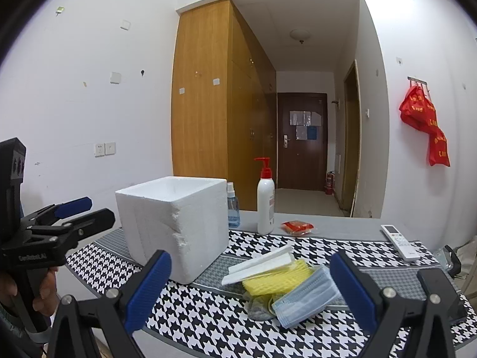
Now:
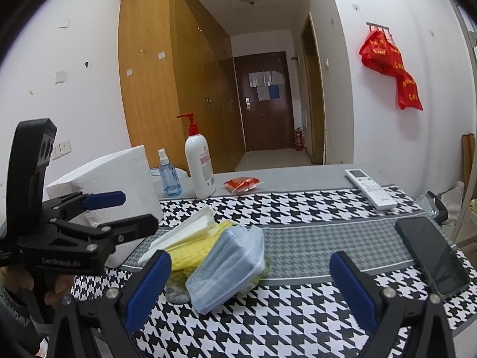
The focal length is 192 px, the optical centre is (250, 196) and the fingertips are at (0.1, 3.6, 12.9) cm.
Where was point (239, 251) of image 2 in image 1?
[328, 283]
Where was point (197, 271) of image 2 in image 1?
[287, 296]
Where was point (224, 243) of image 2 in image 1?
[318, 276]
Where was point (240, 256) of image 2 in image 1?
[328, 286]
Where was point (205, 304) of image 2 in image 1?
[291, 320]
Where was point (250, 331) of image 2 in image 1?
[320, 340]
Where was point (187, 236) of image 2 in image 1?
[274, 268]
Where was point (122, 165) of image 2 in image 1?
[210, 195]
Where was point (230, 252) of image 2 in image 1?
[321, 283]
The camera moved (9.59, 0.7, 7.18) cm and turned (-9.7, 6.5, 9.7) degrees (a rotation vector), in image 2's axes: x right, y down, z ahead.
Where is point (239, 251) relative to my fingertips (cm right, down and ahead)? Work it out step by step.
In image 1: (328, 283)
Lens distortion: too large to triangulate
Estimated depth ≈ 16.1 cm
Right of the camera ≈ -0.9 cm
Down from the camera ≈ 4.8 cm
From the fingertips = (right, down, depth) − fingertips = (-0.9, 4.8, 16.1) − (0.1, 3.6, 12.9) = (-1.0, 1.2, 3.2) cm
Between the fingers? no
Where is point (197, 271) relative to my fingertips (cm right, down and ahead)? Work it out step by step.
In image 1: (287, 296)
Lens distortion: too large to triangulate
Estimated depth ≈ 18.5 cm
Right of the camera ≈ -5.5 cm
Down from the camera ≈ 7.9 cm
From the fingertips = (right, down, depth) − fingertips = (-5.5, 7.9, 18.5) − (0.1, 3.6, 12.9) = (-5.6, 4.3, 5.6) cm
Between the fingers? no
